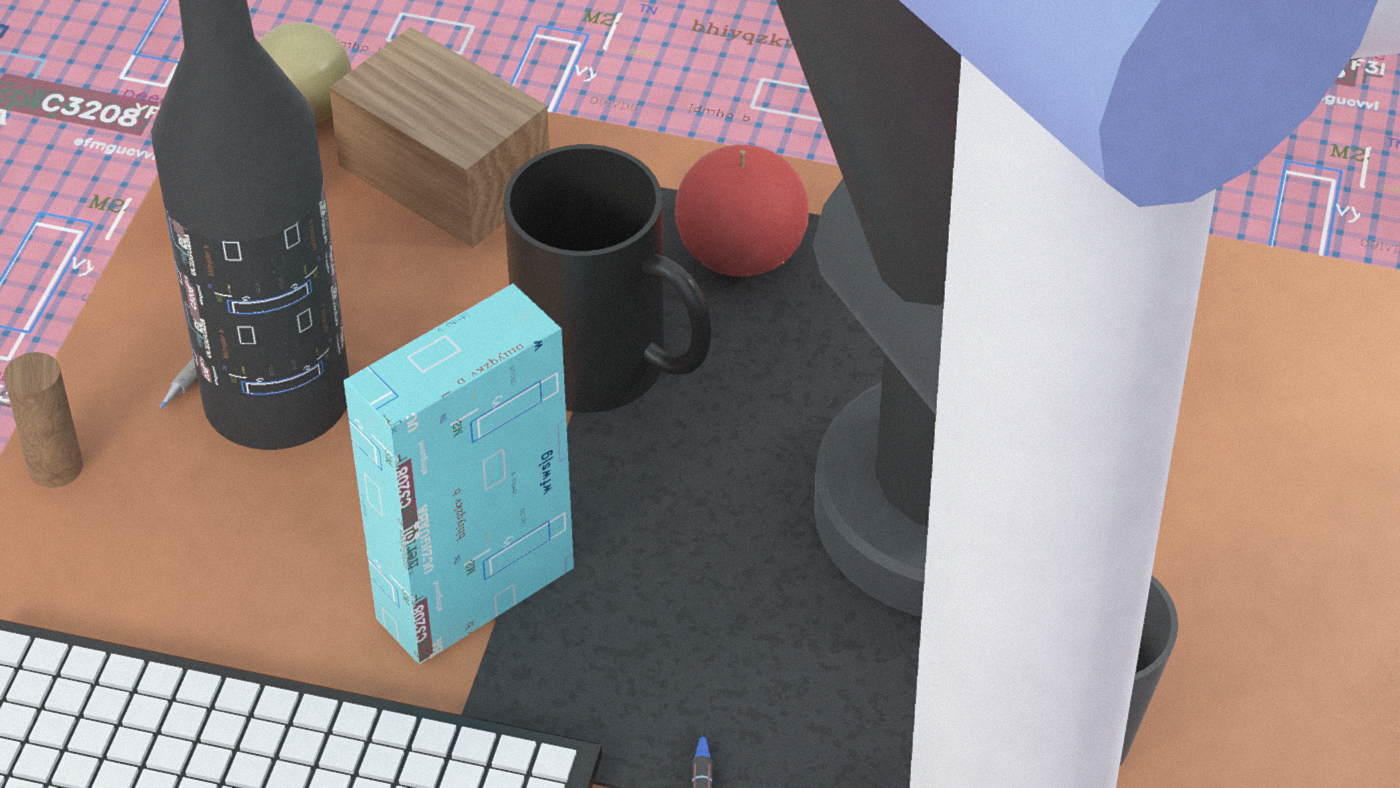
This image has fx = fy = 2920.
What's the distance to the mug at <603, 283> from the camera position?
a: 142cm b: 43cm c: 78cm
a: 142cm

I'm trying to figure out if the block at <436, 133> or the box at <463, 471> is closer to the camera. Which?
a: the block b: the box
b: the box

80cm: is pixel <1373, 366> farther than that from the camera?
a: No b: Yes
b: Yes

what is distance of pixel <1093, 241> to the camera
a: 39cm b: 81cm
b: 81cm

